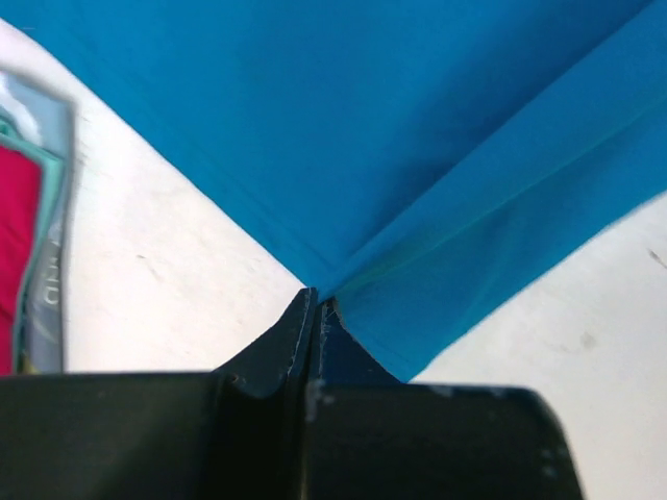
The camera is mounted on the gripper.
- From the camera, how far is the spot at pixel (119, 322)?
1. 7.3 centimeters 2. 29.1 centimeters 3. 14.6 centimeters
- 2.
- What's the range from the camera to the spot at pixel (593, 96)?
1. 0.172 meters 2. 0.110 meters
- 1.
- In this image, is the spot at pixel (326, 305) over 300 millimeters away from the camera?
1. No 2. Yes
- 1.
